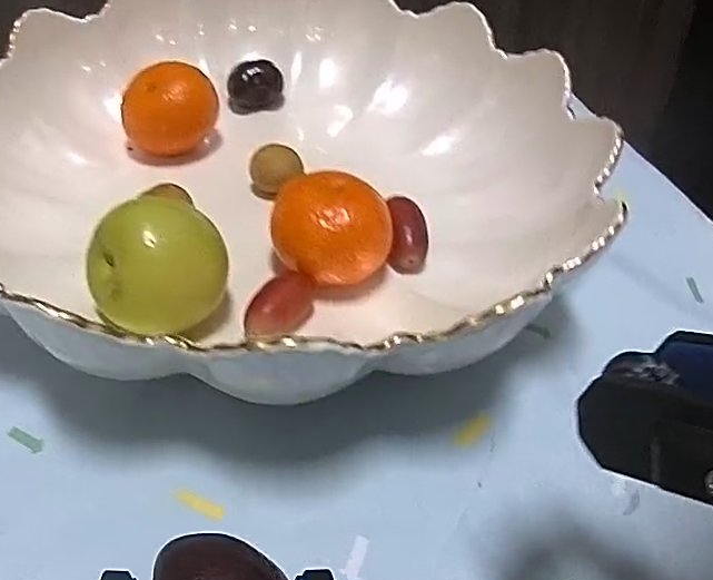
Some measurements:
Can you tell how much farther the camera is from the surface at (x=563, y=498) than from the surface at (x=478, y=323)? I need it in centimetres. 4 cm
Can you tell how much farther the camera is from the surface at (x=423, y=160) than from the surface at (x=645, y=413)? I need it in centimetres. 22 cm
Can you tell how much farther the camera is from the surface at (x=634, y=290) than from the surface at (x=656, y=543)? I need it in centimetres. 9 cm
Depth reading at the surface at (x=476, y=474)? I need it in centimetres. 21 cm
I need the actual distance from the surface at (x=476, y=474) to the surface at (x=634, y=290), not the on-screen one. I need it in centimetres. 13 cm
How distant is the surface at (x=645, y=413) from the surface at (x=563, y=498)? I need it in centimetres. 11 cm
